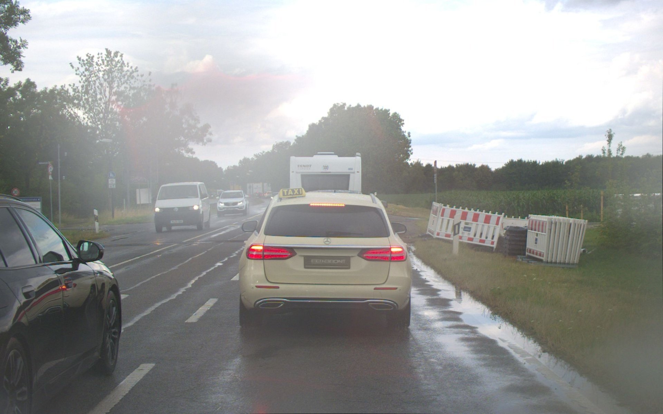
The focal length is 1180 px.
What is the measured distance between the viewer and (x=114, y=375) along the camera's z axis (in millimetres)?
9669

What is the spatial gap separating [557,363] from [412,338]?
167 centimetres

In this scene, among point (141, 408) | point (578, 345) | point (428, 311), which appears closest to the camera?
point (141, 408)

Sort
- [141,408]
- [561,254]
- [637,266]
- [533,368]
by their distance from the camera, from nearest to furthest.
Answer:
[141,408], [533,368], [637,266], [561,254]

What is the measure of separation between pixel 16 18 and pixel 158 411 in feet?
122

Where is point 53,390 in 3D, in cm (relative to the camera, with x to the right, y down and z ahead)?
(-171, 116, 733)

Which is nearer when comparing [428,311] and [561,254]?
[428,311]

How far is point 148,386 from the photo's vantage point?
915 cm

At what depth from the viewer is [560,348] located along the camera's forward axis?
1095 centimetres

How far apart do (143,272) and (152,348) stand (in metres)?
10.5

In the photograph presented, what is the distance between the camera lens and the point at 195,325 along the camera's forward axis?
13.0 metres

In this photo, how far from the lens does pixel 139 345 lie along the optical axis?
1131 centimetres

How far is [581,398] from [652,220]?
1850cm

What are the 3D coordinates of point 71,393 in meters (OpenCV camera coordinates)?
(-1.85, 1.37, 8.51)

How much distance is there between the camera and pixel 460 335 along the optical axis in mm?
11727

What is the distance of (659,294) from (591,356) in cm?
1042

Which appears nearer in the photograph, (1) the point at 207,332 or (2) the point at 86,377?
(2) the point at 86,377

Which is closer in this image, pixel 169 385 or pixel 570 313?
pixel 169 385

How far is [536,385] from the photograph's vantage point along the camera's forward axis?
30.4 feet

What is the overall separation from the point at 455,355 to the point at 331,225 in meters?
1.83

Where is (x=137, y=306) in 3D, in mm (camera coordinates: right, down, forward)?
(-2481, 1336, 15320)

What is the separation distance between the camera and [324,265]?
11618 millimetres

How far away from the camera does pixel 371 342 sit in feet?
38.3
